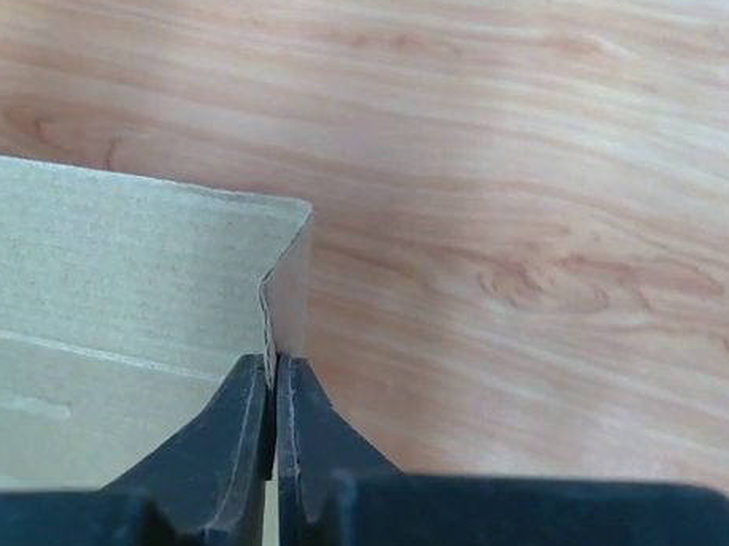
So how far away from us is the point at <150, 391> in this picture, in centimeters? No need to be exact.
I'd say 17 cm.
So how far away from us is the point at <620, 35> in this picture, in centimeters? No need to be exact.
I'd say 27 cm.
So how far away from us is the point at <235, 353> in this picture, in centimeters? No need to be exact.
I'd say 16 cm.
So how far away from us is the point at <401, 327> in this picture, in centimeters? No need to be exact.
I'd say 27 cm.
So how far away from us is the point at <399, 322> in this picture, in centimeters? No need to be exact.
I'd say 27 cm.
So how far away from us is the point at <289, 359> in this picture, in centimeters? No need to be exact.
I'd say 14 cm.
